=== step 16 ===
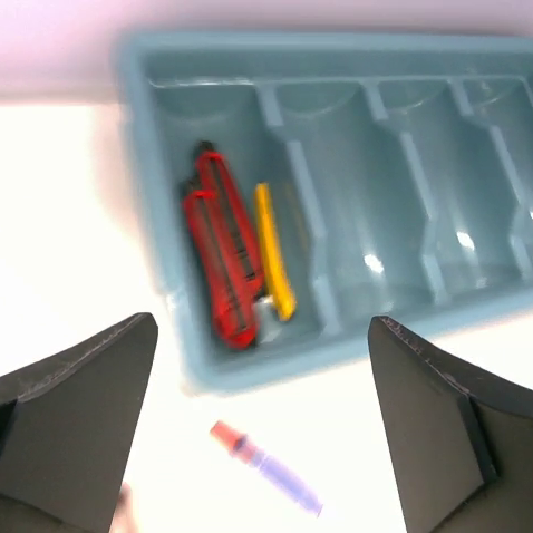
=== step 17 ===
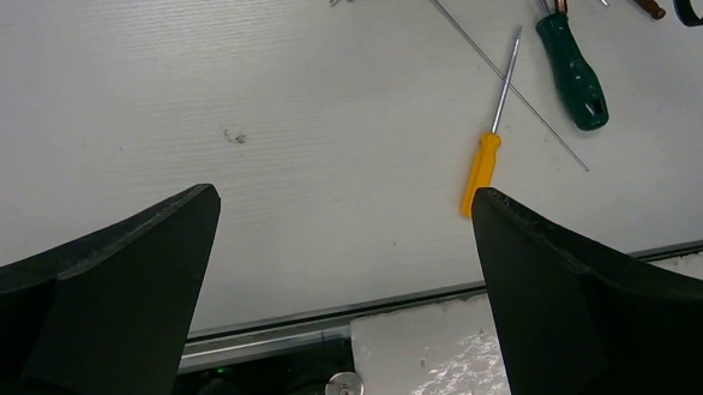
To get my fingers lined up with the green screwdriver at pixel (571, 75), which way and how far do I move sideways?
Roughly 16.9 centimeters right for the green screwdriver at pixel (571, 75).
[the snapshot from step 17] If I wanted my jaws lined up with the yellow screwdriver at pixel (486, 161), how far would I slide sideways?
For the yellow screwdriver at pixel (486, 161): 10.2 centimeters right.
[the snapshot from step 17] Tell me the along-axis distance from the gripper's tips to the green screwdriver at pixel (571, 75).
Approximately 19.2 centimeters.
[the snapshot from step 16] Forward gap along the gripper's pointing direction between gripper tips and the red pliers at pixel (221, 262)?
16.7 centimeters along the approach axis.
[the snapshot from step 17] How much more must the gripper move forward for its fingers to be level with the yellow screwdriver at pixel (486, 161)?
I'd say 14.0 centimeters.
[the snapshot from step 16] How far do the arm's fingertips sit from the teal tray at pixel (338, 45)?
I estimate 36.3 centimeters.
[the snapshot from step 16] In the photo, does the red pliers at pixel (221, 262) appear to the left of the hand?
yes
